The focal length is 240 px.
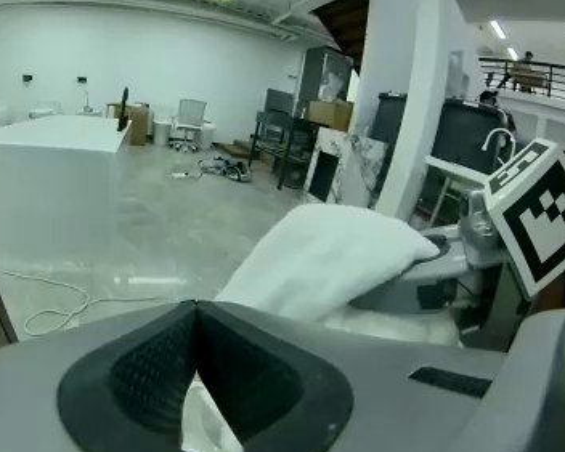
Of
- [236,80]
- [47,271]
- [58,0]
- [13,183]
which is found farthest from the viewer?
[236,80]

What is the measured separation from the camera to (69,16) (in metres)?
2.15

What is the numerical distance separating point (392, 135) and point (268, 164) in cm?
211.7

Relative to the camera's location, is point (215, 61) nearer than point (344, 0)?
No

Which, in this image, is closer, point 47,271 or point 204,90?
point 47,271

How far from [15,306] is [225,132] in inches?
191.41

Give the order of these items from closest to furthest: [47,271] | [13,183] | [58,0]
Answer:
[13,183] < [47,271] < [58,0]

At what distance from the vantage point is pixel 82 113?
9.158 ft

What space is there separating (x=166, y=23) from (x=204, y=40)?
2.700 ft

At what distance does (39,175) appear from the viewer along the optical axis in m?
0.62

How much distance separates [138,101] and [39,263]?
4.13 metres

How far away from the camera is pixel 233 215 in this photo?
1.94 m

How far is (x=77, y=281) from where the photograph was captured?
0.80 meters

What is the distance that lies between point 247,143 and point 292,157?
216.7 centimetres

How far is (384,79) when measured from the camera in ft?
8.35

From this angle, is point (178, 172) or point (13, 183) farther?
point (178, 172)

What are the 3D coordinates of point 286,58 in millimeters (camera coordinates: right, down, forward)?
(308, -3553, 4655)

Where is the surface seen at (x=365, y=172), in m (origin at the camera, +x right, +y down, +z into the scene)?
(0.759, -0.462, 2.259)

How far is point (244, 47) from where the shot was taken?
13.485ft

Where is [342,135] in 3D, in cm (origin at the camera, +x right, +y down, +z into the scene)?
(55.0, -76.1, 210.9)

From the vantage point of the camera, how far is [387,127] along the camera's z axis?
2.62 metres

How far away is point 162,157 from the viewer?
3.00 m

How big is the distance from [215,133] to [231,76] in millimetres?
1251
